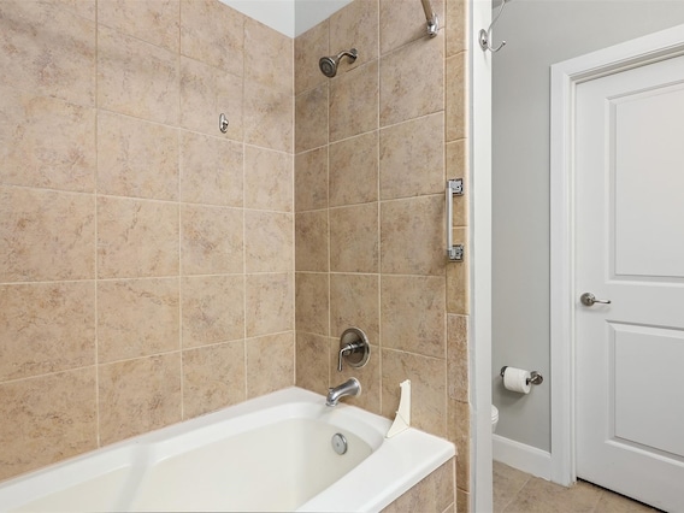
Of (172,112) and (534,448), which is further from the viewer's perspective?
(534,448)

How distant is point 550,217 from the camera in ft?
6.28

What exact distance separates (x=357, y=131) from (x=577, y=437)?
5.97 feet

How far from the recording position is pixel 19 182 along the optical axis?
1.06 meters

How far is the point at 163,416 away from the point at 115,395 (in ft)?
0.61

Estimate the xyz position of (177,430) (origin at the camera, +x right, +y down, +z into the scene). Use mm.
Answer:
(-564, 596, 1322)

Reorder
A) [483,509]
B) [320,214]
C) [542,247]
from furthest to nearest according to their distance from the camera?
[542,247], [320,214], [483,509]

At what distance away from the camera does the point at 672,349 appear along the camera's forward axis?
169cm

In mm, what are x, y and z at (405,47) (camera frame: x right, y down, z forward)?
(218, -722, 1349)

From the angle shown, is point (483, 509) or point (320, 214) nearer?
point (483, 509)

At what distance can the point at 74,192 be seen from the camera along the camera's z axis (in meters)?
1.15

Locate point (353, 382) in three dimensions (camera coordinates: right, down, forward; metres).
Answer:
(0.04, 0.48, 1.48)

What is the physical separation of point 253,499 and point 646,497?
1736 mm

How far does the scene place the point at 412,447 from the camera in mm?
1210

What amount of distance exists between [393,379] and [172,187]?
1.04 m

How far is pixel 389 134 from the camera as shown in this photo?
1.39 metres

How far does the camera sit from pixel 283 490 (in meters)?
1.45

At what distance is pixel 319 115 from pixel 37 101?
96 centimetres

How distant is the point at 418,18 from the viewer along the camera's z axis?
1313 millimetres

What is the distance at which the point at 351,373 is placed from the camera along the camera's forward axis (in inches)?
59.8

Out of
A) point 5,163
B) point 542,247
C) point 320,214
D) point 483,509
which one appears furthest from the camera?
point 542,247

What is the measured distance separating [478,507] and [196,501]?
0.91 m

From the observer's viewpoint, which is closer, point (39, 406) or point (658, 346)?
point (39, 406)
